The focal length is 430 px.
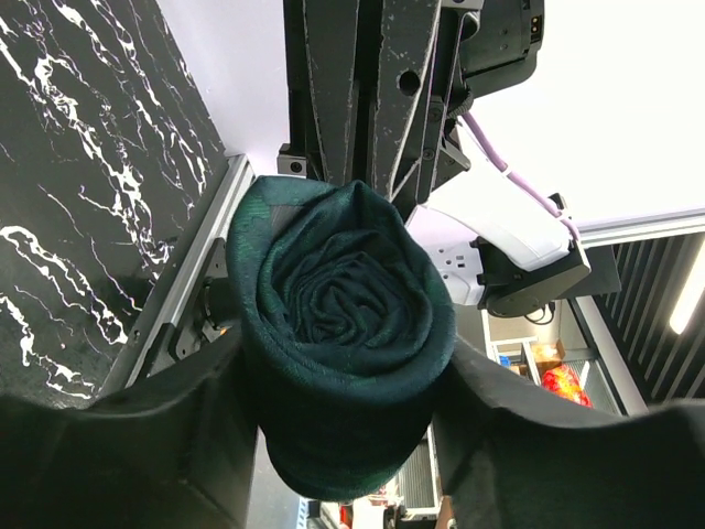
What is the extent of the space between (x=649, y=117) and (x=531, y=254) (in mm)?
432

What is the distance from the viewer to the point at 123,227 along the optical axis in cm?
42.0

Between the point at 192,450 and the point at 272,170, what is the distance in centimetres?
73.3

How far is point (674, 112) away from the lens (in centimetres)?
65.4

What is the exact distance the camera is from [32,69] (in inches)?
13.42

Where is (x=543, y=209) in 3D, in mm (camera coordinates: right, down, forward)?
(177, -55, 399)

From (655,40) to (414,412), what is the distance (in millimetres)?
703

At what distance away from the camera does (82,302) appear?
357 millimetres

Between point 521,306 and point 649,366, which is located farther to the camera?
point 649,366

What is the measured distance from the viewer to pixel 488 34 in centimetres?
23.3

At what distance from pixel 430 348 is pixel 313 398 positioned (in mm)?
28

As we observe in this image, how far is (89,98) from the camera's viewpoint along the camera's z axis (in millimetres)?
398

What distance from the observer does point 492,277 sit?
473 mm

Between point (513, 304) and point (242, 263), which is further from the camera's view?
point (513, 304)

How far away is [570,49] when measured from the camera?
0.579 m

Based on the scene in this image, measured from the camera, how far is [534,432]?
60mm

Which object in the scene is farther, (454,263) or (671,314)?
(671,314)

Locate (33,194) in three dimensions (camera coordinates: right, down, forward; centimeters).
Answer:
(-24.6, -5.7, 32.6)

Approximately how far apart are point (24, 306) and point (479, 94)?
0.347 m

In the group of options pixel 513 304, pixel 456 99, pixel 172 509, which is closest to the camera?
pixel 172 509

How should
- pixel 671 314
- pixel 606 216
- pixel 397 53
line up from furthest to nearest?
pixel 671 314 > pixel 606 216 > pixel 397 53

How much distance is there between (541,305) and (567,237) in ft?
0.301

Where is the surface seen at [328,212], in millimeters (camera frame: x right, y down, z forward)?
(-7, -15, 115)
